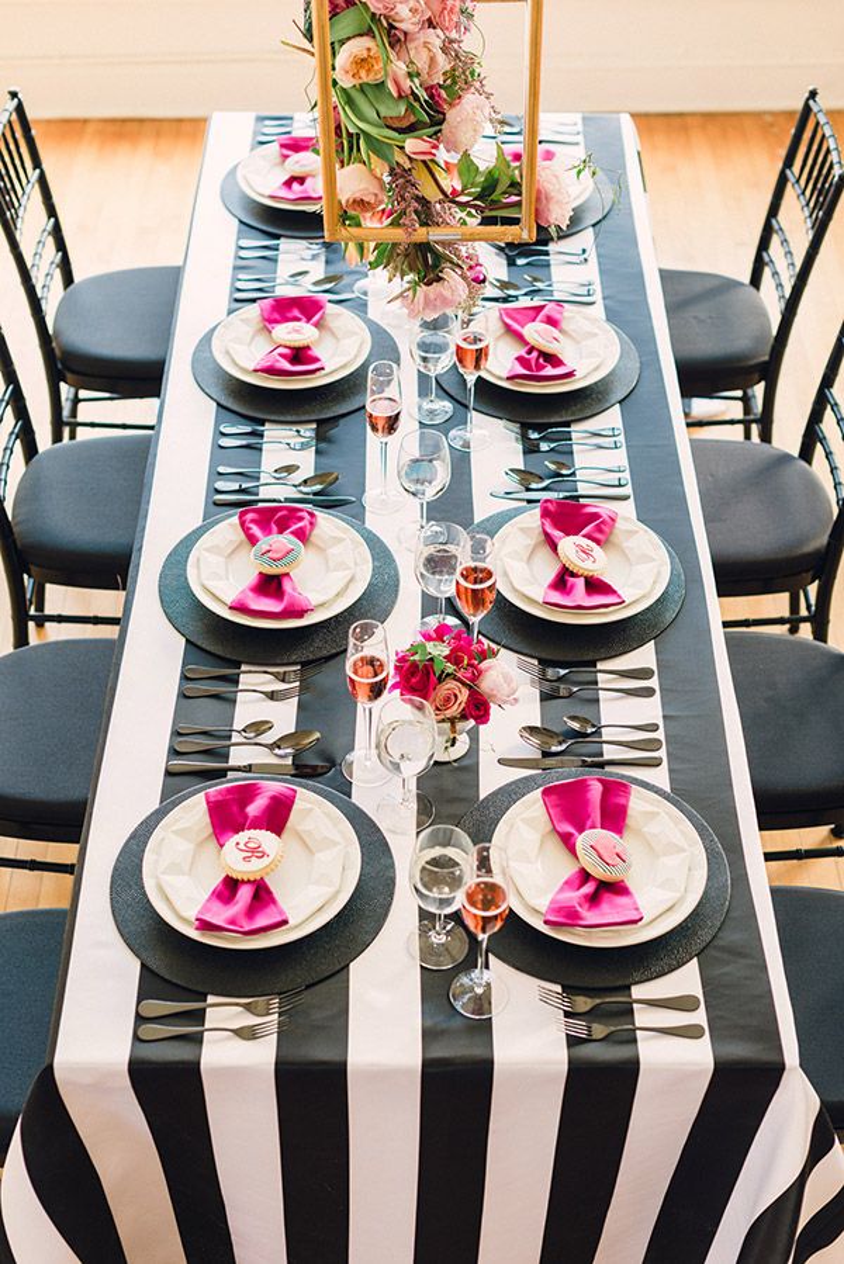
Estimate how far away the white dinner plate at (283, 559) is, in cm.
234.4
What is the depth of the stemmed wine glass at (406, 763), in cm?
190.4
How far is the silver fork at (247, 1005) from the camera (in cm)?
175.6
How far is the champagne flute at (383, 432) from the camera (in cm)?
240.8
